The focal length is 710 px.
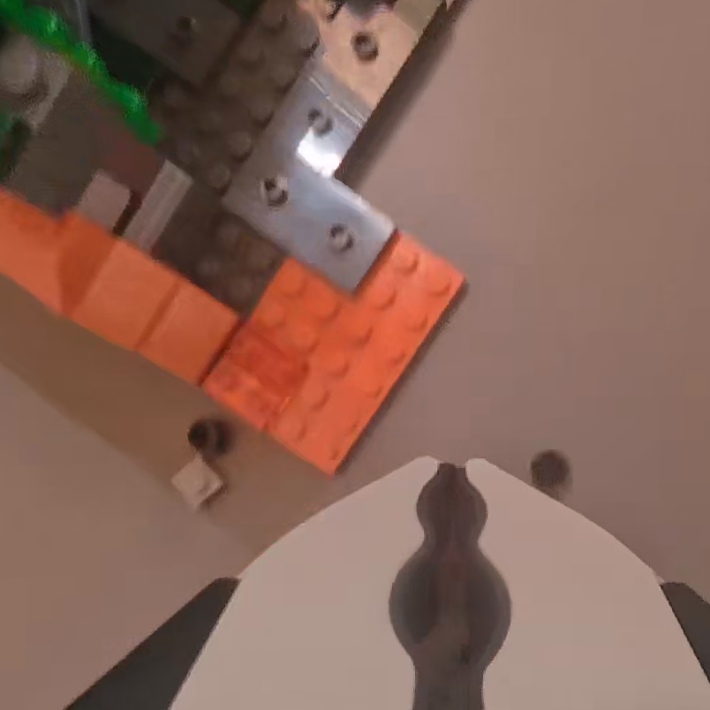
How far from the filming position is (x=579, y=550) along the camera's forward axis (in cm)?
9.4

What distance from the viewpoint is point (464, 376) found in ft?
0.480

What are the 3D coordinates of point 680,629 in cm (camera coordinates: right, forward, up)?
(4.0, 7.8, -3.3)

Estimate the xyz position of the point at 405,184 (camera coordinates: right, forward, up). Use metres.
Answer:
(0.012, 0.155, 0.033)

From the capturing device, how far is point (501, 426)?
0.468 feet

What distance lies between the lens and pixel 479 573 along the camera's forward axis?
96mm

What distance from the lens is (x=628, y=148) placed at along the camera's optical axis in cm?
14.6

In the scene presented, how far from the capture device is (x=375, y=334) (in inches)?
5.82

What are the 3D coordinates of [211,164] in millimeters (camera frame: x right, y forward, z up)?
(-27, 163, 36)

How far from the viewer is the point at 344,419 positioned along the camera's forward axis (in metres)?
0.145

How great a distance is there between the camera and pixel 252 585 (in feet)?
0.300

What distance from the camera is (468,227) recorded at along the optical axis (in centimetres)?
15.1
